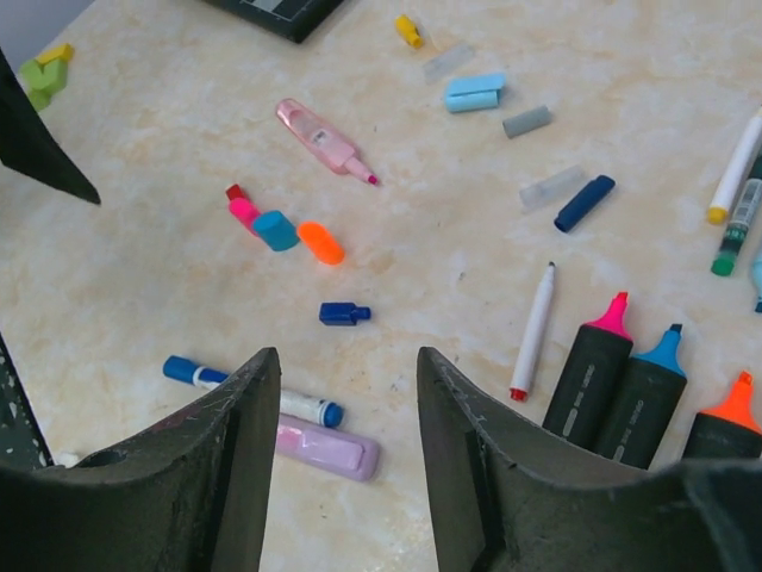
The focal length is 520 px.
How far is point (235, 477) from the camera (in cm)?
9.0
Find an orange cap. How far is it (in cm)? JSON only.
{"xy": [312, 232], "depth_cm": 35.3}
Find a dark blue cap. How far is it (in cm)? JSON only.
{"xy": [595, 190], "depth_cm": 31.3}
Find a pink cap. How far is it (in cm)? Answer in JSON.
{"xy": [245, 213], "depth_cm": 38.6}
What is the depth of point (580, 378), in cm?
26.6
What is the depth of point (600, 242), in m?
0.308
